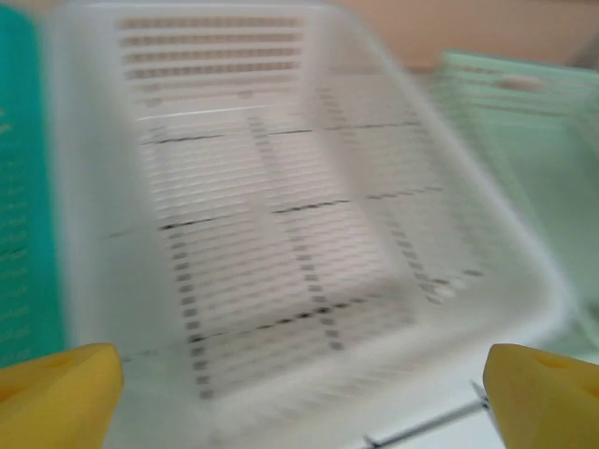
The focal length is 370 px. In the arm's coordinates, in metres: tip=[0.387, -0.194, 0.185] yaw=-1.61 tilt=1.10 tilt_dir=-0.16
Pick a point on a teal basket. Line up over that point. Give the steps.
Teal basket: at (30, 298)
Going straight down, the gripper lands at: (239, 438)
Error right in the picture ~ -0.149 m
Error up in the picture ~ 0.077 m
Picture right, in the arm's axes = (cos(yaw), sin(yaw)) = (cos(-1.61), sin(-1.61)) = (-0.039, -0.999)
Picture up, in the arm's axes = (-sin(yaw), cos(yaw)) = (0.999, -0.039)
Move = error right * picture right + error up * picture up = -0.149 * (-0.039, -0.999) + 0.077 * (0.999, -0.039) = (0.083, 0.146) m
Goal = tip + move = (0.387, -0.194) + (0.083, 0.146) = (0.470, -0.048) m
Length of the move = sqrt(0.083**2 + 0.146**2) = 0.168 m
Lined up before the move (within 0.02 m)? 0.168 >= 0.02, so no
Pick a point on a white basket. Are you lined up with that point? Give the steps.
White basket: at (296, 259)
Going straight down, the gripper lands at: (239, 438)
Error right in the picture ~ 0.034 m
Error up in the picture ~ 0.131 m
Picture right, in the arm's axes = (cos(yaw), sin(yaw)) = (cos(-1.61), sin(-1.61)) = (-0.039, -0.999)
Picture up, in the arm's axes = (-sin(yaw), cos(yaw)) = (0.999, -0.039)
Move = error right * picture right + error up * picture up = 0.034 * (-0.039, -0.999) + 0.131 * (0.999, -0.039) = (0.130, -0.039) m
Goal = tip + move = (0.387, -0.194) + (0.130, -0.039) = (0.517, -0.233) m
Length of the move = sqrt(0.130**2 + (-0.039)**2) = 0.136 m
Lined up (within 0.02 m)? 0.136 >= 0.02, so no
